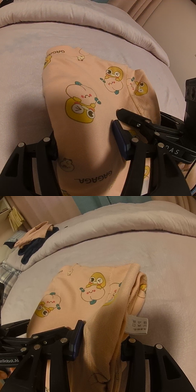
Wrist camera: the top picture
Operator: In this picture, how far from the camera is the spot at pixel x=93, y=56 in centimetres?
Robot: around 15.9cm
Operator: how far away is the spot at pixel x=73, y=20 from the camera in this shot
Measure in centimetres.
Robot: around 19.5cm
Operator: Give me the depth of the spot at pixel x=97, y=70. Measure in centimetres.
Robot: around 15.1cm
